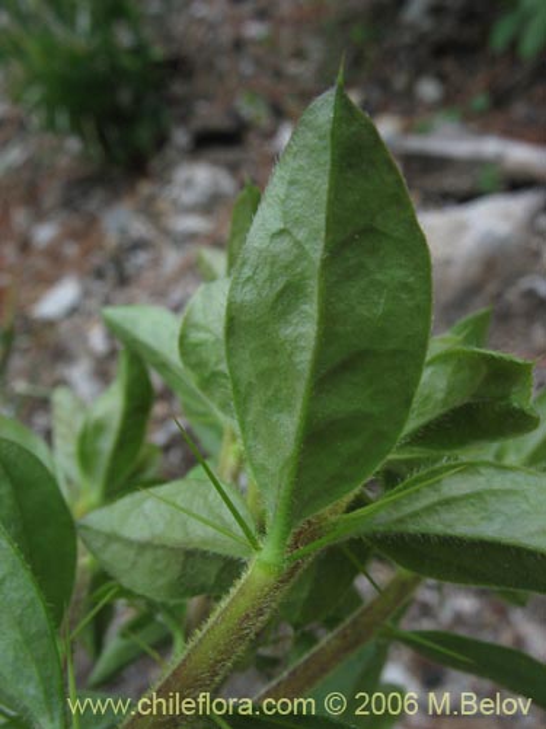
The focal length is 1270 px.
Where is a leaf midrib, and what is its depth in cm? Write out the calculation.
Location: (312, 362)
Opposite edges: (286, 528), (338, 91)
Size in pixels = √((338 − 286)² + (528 − 91)²) = 440 px
Physical size ≈ 3.4 cm
Depth = focal length × physical size / size in pixels = 1270 × 3.4 / 440 = 9.8 cm
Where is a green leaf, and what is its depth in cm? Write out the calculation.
Location: (326, 315)
Opposite edges: (305, 516), (348, 101)
Size in pixels = √((348 − 305)² + (516 − 101)²) = 417 px
Physical size ≈ 3.1 cm
Depth = focal length × physical size / size in pixels = 1270 × 3.1 / 417 = 9.4 cm
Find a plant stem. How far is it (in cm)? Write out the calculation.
Location: (342, 640)
Opposite edges: (258, 700), (417, 576)
Size in pixels = √((417 − 258)² + (700 − 576)²) = 202 px
Physical size ≈ 2.0 cm
Depth = focal length × physical size / size in pixels = 1270 × 2.0 / 202 = 12.6 cm
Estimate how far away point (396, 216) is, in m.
0.09
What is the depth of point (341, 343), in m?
0.10
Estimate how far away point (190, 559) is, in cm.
11.3
